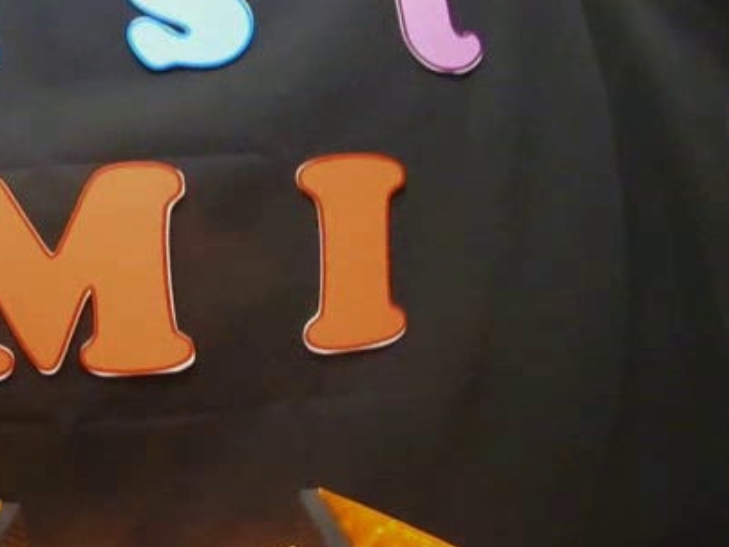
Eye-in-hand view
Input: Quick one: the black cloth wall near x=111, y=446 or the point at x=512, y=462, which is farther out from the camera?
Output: The point at x=512, y=462, it's more distant.
